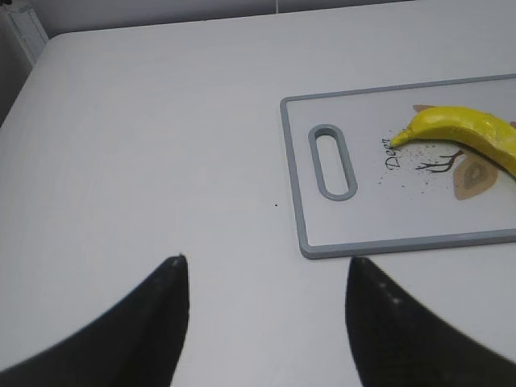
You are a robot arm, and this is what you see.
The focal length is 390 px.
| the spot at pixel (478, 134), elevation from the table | 3.1cm |
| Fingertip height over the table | 22.4cm |
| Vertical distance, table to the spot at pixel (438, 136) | 1.7cm |
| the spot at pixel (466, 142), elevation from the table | 1.6cm |
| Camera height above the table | 33.8cm |
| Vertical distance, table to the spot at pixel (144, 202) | 0.0cm |
